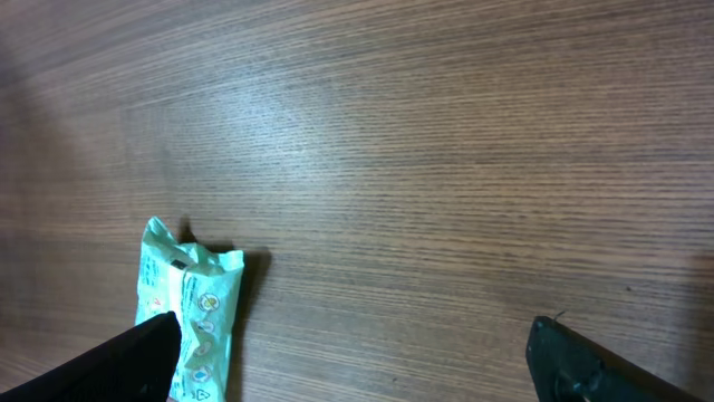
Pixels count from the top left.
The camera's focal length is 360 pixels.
Centering the tool tip on the green packet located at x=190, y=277 calls for a sideways translation of 3.8 in left.
Along the tool axis, the green packet sits beyond the tool tip by 4.0 in.
